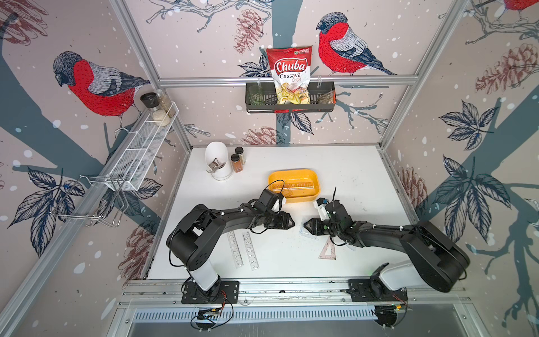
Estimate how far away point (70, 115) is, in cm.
59.2
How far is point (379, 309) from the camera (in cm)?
71.4
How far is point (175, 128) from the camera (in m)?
1.136
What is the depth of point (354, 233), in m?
0.644
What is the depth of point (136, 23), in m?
0.782
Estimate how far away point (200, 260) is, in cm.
46.9
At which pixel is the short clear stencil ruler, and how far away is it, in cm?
(251, 255), 83.5 cm
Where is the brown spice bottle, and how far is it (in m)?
(237, 164), 1.060 m
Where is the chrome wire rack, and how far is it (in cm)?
(95, 199), 59.4 cm
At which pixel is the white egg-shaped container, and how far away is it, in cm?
(216, 153), 102.4 cm
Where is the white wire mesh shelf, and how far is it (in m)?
(143, 143), 0.807 m
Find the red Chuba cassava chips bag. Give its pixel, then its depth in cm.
(290, 67), 82.0 cm
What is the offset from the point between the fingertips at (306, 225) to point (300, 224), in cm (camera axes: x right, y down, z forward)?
-2.5, 0.1, 2.0
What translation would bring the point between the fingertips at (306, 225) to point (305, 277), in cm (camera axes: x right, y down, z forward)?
-2.2, 16.3, -11.4
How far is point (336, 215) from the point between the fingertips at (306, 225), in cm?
21.4
